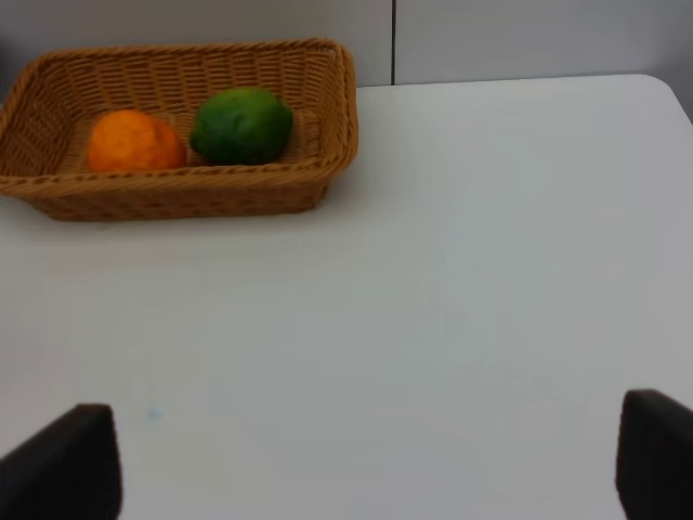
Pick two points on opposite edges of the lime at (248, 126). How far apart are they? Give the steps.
Actual span: about 8.2 cm
Edge pixels: (194, 126), (291, 126)
Span in the image = 291 - 194 = 97 px
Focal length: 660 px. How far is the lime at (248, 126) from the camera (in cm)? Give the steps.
Depth = focal length * actual span / span in the image = 660 * 8.2 / 97 = 55.8 cm
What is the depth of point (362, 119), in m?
0.645
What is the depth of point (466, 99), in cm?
66.3
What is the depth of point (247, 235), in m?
0.539
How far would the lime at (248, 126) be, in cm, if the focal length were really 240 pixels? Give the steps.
Depth = focal length * actual span / span in the image = 240 * 8.2 / 97 = 20.3 cm
